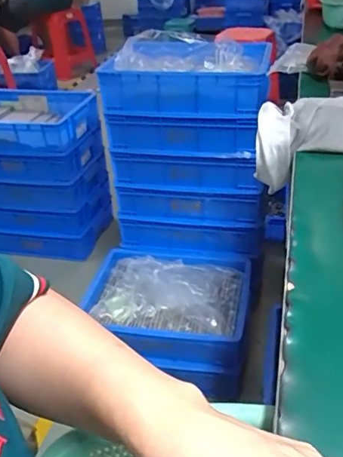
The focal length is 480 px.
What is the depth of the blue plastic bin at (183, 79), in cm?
122.2
